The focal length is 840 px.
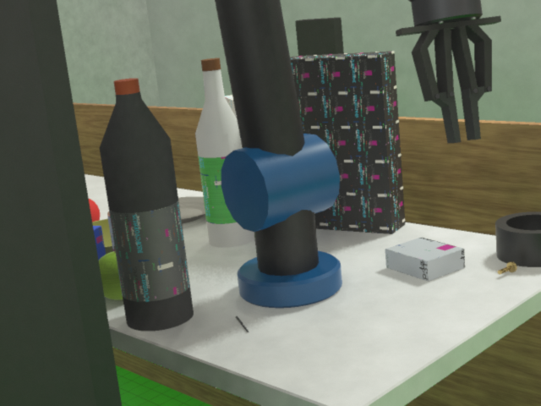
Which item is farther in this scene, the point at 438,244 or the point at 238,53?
the point at 438,244

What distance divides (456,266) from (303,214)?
23.3 cm

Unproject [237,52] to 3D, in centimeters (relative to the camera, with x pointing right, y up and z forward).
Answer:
(-4.1, 18.9, 104.9)

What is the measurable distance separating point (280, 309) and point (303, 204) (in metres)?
0.139

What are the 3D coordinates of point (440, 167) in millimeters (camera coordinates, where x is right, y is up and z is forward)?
(324, 67, 1587)

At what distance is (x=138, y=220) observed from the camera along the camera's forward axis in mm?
1015

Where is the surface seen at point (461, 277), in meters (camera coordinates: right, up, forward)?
(0.257, -0.100, 1.125)

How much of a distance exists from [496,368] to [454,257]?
1.844 feet

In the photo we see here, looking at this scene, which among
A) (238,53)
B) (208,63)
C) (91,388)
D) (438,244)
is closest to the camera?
(91,388)

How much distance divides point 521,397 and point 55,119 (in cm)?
129.4

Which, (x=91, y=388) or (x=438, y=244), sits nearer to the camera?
(x=91, y=388)

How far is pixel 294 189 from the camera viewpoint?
105.4 cm

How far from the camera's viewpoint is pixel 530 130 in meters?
1.437

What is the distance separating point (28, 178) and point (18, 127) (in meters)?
0.035

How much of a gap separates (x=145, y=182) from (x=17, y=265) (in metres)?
0.405

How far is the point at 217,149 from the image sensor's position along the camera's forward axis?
1.321 m

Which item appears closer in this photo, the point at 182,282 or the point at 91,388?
the point at 91,388

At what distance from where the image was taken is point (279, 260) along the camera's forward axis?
1.092 meters

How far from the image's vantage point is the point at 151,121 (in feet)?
3.330

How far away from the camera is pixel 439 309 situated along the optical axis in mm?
1024

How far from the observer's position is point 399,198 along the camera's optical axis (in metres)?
1.355

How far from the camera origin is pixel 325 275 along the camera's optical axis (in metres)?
1.088

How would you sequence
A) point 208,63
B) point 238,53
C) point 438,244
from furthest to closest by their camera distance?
point 208,63, point 438,244, point 238,53
